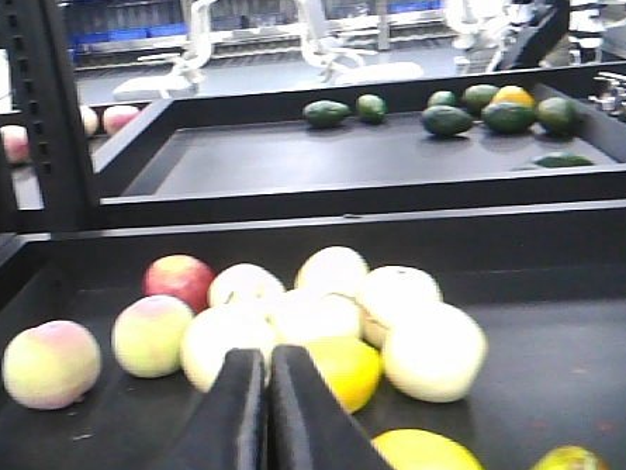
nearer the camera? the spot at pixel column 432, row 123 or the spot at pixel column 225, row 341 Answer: That would be the spot at pixel column 225, row 341.
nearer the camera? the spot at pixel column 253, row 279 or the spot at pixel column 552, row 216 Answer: That would be the spot at pixel column 253, row 279.
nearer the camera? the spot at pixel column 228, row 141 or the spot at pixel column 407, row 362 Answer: That would be the spot at pixel column 407, row 362.
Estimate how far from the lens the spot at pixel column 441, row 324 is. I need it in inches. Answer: Looks like 22.5 inches.
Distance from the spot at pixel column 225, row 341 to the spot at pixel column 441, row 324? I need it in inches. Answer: Roughly 6.9 inches.
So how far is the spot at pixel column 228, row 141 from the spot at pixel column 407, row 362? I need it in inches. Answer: About 37.9 inches, straight-line.
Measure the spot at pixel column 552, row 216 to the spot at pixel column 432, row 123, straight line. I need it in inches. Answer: roughly 23.0 inches
